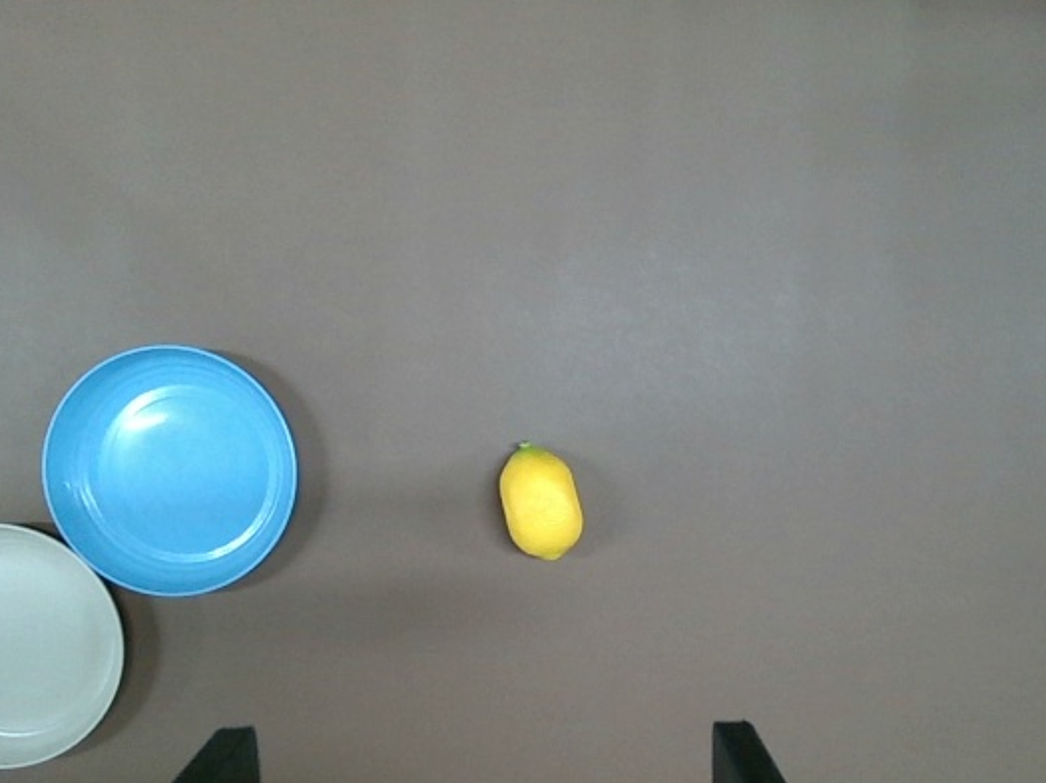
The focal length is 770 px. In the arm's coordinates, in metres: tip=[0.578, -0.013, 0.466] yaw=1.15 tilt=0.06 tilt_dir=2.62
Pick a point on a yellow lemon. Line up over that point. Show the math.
Yellow lemon: pixel (536, 481)
Where the gripper would land: (515, 500)
Gap right in the picture ≈ 0.017 m
Gap up in the picture ≈ 0.014 m
Picture right, in the arm's axes = (cos(yaw), sin(yaw)) = (cos(1.15), sin(1.15)) = (0.408, 0.913)
Picture up, in the arm's axes = (-sin(yaw), cos(yaw)) = (-0.913, 0.408)
Move = gap right × picture right + gap up × picture up = 0.017 × (0.408, 0.913) + 0.014 × (-0.913, 0.408) = (-0.006, 0.021) m
Target = tip + move = (0.578, -0.013) + (-0.006, 0.021) = (0.572, 0.008) m
Length of the move = √((-0.006)² + 0.021²) = 0.022 m
Lined up already (within 0.02 m)? 0.022 ≥ 0.02, so no
